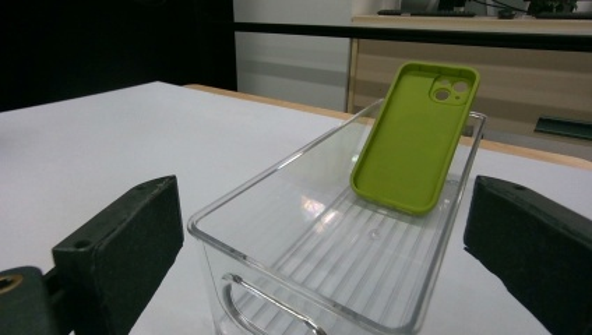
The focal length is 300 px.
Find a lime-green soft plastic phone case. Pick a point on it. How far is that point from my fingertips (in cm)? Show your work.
Where the fingertips would meet: pixel (318, 190), depth ≈ 11.2 cm
Lime-green soft plastic phone case: pixel (400, 172), depth ≈ 27.1 cm
Ahead = object depth − fingertip depth = 27.1 − 11.2 = 15.9 cm
Right of the fingertips ≈ 8.6 cm
Down from the fingertips ≈ -0.4 cm
Distance = √(ahead² + right² + down²) = √(15.9² + 8.6² + (-0.4)²) = 18.1 cm
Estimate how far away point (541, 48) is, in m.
0.844
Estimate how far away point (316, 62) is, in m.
1.588
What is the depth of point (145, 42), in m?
1.387
